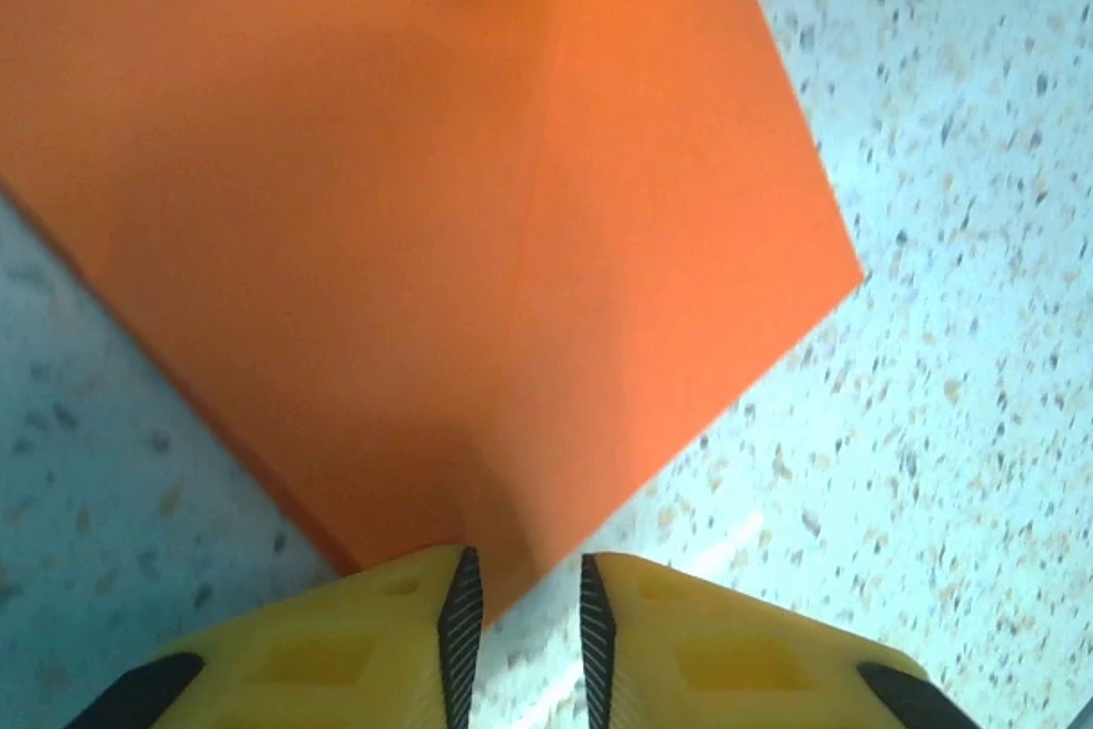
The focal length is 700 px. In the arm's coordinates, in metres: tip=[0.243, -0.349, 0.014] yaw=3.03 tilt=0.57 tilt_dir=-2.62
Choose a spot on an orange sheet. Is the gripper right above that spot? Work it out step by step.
Orange sheet: pixel (460, 228)
Going straight down, the gripper lands at: (512, 569)
Gap right in the picture ≈ -0.007 m
Gap up in the picture ≈ 0.046 m
Picture right, in the arm's axes = (cos(yaw), sin(yaw)) = (cos(3.03), sin(3.03)) = (-0.994, 0.111)
Picture up, in the arm's axes = (-sin(yaw), cos(yaw)) = (-0.111, -0.994)
Move = gap right × picture right + gap up × picture up = -0.007 × (-0.994, 0.111) + 0.046 × (-0.111, -0.994) = (0.002, -0.047) m
Target = tip + move = (0.243, -0.349) + (0.002, -0.047) = (0.245, -0.396) m
Length of the move = √(0.002² + (-0.047)²) = 0.047 m
Lined up (within 0.02 m)? 0.047 ≥ 0.02, so no
